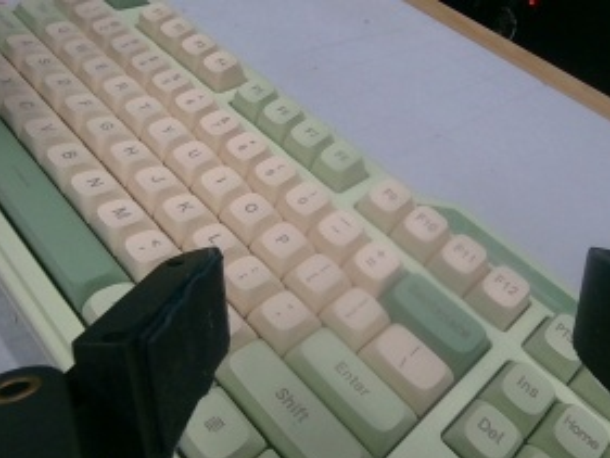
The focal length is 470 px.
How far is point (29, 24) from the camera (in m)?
0.23
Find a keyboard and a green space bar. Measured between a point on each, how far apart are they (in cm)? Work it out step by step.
Keyboard: at (404, 404), depth ≈ 13.8 cm
Green space bar: at (68, 250), depth ≈ 15.0 cm
Offset across the image ≈ 11.6 cm
Depth offset = 15.0 - 13.8 = 1.2 cm
Distance = √(offset across the image² + depth offset²) = √(11.6² + 1.2²) = 11.7 cm
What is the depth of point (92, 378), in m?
0.06
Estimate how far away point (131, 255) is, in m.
0.15
